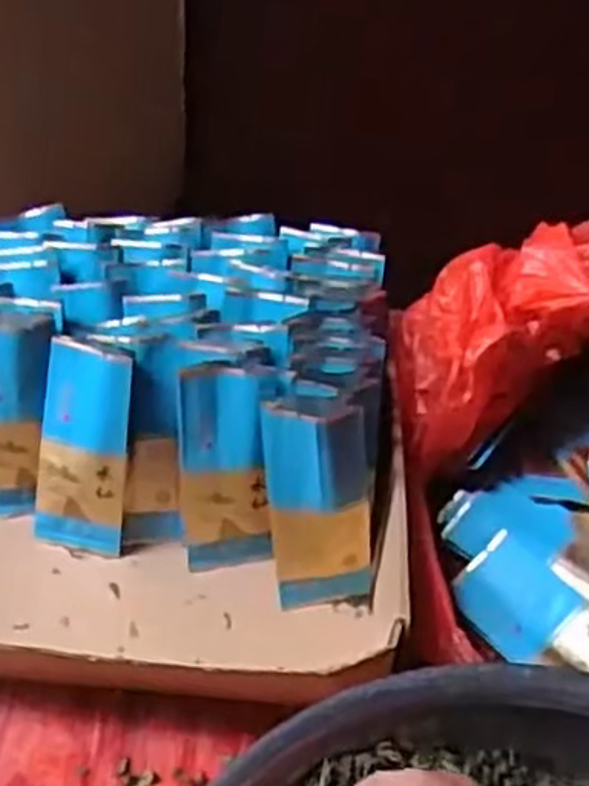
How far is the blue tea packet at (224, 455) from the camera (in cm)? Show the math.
Edges: (229, 365), (229, 566)
Physical span: about 11.5 cm
Apparent span = 566 - 365 = 201 px
Focal length: about 980 px
Depth = focal length * physical span / apparent span = 980 * 11.5 / 201 = 56.1 cm
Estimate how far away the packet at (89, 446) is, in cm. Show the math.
Edges: (92, 344), (75, 549)
Physical span: about 12.0 cm
Apparent span = sqrt((92 - 75)^2 + (549 - 344)^2) = 206 px
Depth = focal length * physical span / apparent span = 980 * 12.0 / 206 = 57.1 cm
